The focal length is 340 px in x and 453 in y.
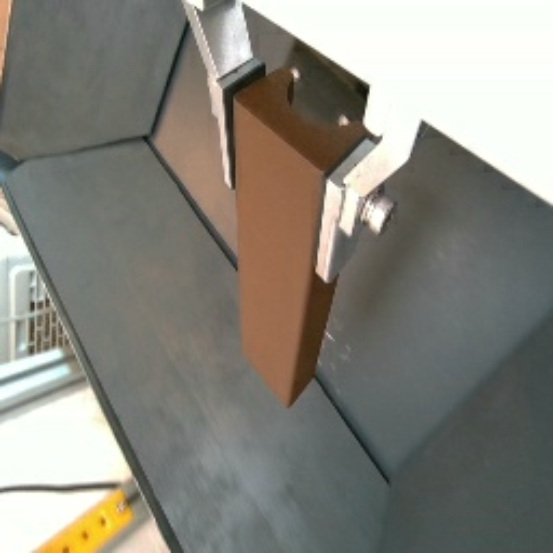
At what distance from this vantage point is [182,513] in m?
0.361

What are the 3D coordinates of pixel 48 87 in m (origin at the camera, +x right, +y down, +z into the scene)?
(-0.330, -0.212, 0.498)

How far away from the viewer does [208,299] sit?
1.450 ft

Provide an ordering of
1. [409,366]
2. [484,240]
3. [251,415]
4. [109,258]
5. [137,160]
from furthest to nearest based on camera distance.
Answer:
[137,160], [109,258], [251,415], [409,366], [484,240]

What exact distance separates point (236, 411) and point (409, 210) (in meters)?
0.252

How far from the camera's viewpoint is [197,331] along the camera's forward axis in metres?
0.428

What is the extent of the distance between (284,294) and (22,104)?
0.552 meters

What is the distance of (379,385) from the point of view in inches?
14.60

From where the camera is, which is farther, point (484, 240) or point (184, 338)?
point (184, 338)

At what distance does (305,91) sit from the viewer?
14.97 inches

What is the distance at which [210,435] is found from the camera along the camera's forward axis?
1.266 ft

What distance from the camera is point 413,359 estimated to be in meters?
0.348

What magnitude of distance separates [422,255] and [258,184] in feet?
0.829

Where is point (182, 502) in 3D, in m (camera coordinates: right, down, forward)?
(-0.095, 0.184, 0.364)

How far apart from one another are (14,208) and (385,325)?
542 millimetres

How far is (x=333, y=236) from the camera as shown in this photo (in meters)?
0.119

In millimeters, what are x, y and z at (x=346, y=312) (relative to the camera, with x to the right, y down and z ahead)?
(87, 31, 384)

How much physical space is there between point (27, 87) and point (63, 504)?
443 millimetres

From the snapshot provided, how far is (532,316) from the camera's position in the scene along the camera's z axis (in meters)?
0.291

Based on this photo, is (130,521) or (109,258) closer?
(130,521)

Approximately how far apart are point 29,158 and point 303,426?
530 mm

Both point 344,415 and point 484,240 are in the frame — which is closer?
point 484,240

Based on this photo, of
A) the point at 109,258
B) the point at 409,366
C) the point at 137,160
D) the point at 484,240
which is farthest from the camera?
the point at 137,160
